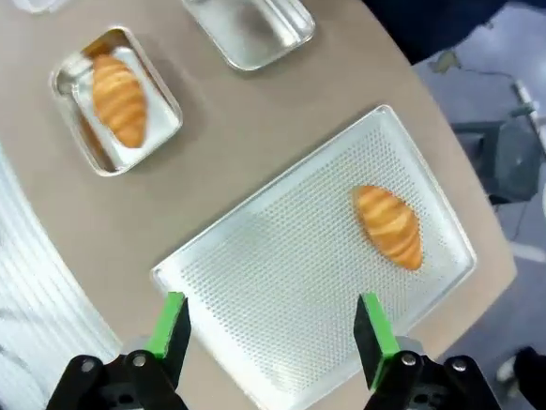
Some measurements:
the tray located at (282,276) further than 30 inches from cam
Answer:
no
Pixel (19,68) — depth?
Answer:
16.1 inches
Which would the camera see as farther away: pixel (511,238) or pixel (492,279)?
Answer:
pixel (511,238)
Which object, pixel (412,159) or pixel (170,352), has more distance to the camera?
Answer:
pixel (412,159)
